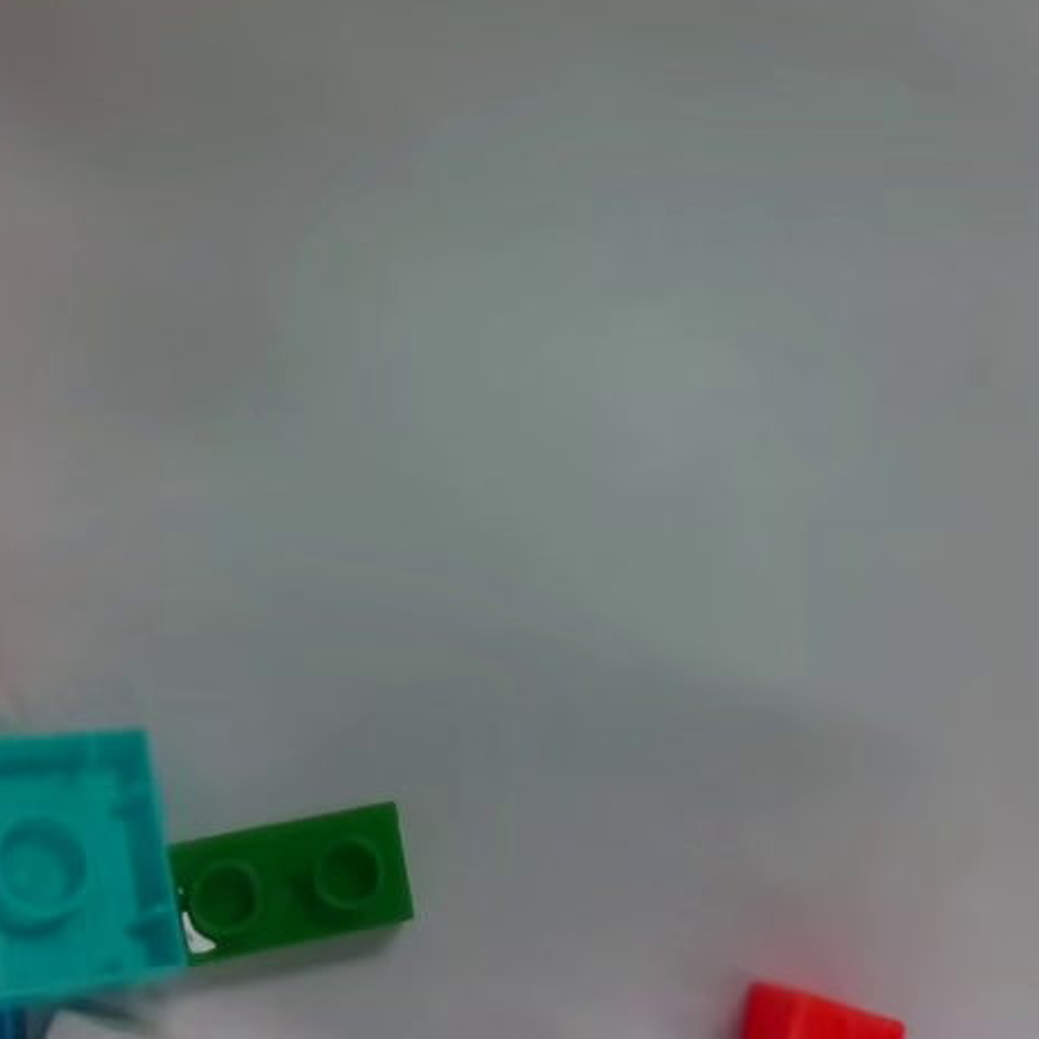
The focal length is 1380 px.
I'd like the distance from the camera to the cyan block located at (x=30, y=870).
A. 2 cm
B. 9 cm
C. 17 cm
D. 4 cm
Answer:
C
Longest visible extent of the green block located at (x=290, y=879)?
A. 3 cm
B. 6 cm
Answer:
A
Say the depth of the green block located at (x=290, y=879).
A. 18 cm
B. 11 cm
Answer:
A
